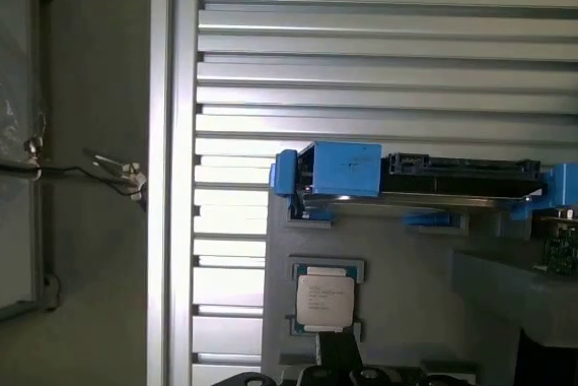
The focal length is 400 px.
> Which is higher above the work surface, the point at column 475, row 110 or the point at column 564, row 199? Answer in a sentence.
The one that's higher is the point at column 564, row 199.
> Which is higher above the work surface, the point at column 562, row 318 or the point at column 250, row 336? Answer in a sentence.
The one that's higher is the point at column 562, row 318.
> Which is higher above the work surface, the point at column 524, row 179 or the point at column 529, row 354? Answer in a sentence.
Of the point at column 524, row 179 and the point at column 529, row 354, the point at column 524, row 179 is higher.
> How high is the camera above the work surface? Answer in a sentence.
The camera is 31.3 centimetres above the work surface.
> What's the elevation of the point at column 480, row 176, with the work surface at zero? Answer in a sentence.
Relative to the work surface, the height of the point at column 480, row 176 is 15.2 centimetres.
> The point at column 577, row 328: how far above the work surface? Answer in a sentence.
Relative to the work surface, the height of the point at column 577, row 328 is 14.0 centimetres.
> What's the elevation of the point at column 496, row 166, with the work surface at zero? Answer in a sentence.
Relative to the work surface, the height of the point at column 496, row 166 is 15.2 centimetres.
